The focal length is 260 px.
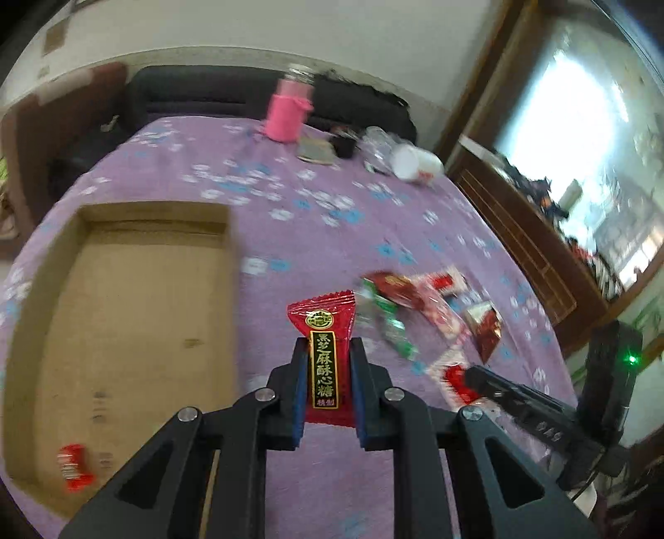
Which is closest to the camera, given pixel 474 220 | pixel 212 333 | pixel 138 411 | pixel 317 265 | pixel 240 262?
pixel 138 411

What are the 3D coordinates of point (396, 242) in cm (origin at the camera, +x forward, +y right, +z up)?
(37.0, 10.0, 5.4)

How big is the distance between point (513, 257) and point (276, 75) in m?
1.549

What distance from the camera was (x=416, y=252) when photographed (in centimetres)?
37.4

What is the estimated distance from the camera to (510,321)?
34.5cm

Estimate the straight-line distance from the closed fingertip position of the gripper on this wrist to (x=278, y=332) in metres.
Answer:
0.101

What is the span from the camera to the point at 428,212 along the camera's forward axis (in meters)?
0.491

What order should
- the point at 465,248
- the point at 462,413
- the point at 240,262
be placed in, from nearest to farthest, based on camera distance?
the point at 462,413
the point at 240,262
the point at 465,248

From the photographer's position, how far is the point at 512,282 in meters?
0.429

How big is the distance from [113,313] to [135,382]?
0.231 feet

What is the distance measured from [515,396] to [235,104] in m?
1.569

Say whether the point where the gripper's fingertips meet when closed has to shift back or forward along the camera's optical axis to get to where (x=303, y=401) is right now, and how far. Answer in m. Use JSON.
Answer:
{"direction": "back", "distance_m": 0.050}

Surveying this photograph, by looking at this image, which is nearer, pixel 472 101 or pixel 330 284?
pixel 330 284

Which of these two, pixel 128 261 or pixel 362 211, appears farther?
pixel 362 211

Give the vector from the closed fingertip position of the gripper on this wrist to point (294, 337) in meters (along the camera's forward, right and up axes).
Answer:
(0.092, -0.031, -0.018)

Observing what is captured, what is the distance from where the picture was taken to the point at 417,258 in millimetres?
364

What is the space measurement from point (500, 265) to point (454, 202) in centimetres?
22.3

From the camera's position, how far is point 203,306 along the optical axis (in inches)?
8.14

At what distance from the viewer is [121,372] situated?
14.0 centimetres

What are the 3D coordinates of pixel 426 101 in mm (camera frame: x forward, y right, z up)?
(1429, 702, 1286)

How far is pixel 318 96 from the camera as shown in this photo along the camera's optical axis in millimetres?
1187

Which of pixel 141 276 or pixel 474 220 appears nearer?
pixel 141 276

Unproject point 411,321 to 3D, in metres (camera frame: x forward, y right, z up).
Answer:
(0.279, 0.094, -0.049)

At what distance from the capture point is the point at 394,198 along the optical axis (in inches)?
18.96

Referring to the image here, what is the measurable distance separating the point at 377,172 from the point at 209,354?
0.519 metres

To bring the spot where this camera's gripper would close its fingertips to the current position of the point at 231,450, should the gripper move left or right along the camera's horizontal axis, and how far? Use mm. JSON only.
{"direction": "left", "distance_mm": 24}

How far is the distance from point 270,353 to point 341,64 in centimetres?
174.0
